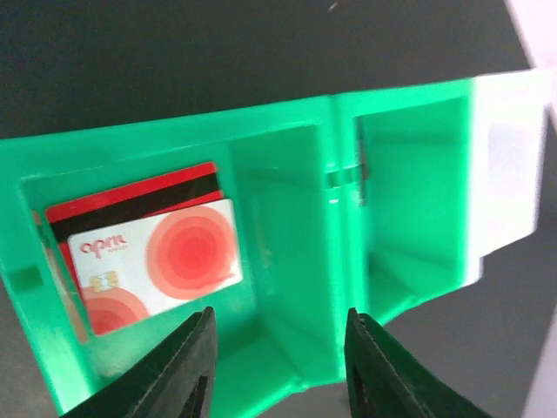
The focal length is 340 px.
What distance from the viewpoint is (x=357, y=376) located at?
8.8 centimetres

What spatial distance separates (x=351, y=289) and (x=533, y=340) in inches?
27.81

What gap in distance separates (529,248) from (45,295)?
66.9 centimetres

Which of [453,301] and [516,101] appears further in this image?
[453,301]

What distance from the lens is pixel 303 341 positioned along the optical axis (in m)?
0.196

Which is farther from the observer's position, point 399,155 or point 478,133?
point 399,155

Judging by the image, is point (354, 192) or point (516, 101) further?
point (516, 101)

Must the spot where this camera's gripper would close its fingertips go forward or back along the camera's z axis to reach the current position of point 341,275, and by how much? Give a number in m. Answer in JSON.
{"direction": "forward", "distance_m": 0.068}

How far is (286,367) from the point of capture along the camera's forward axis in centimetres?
21.3

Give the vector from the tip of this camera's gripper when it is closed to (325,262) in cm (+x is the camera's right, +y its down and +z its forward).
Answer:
(2.1, -0.9, 6.5)

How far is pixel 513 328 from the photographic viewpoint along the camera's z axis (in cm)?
57.6

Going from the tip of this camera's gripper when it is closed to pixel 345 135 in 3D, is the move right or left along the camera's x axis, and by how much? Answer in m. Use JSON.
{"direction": "right", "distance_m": 0.028}

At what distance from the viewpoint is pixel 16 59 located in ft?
0.464

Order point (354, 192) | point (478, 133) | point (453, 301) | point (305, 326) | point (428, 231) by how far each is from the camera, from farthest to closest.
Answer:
point (453, 301), point (428, 231), point (478, 133), point (305, 326), point (354, 192)

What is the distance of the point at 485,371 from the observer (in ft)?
1.733

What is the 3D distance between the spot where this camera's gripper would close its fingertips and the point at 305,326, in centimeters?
9.9

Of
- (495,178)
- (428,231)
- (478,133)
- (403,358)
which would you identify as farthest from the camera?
(495,178)

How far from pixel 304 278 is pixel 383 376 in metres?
0.112

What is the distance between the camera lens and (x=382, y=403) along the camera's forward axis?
2.67 inches

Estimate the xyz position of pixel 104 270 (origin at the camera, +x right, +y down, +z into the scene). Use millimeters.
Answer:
(-87, 29, 169)

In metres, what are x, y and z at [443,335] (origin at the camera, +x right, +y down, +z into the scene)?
(0.202, 0.152, 0.418)

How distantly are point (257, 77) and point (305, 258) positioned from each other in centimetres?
11.4

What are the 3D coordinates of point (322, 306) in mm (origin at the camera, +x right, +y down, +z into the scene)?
(22, 48, 172)

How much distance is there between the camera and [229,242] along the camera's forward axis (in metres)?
0.210

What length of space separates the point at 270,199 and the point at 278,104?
0.066 metres

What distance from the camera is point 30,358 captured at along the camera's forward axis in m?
0.161

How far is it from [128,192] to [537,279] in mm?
713
